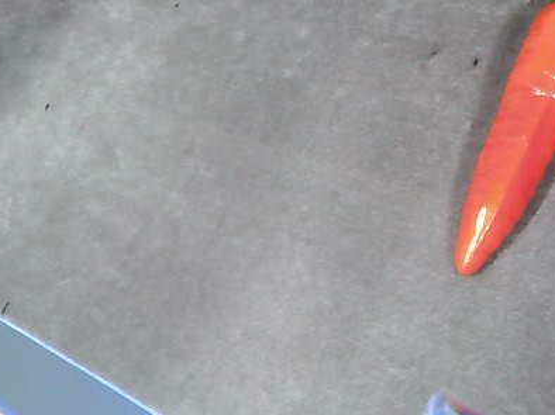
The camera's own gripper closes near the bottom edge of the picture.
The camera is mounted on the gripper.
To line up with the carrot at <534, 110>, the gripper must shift right.
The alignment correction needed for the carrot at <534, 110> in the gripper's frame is 14.9 cm to the right and 4.3 cm up.
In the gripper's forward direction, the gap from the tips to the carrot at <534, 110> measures 19.1 cm.
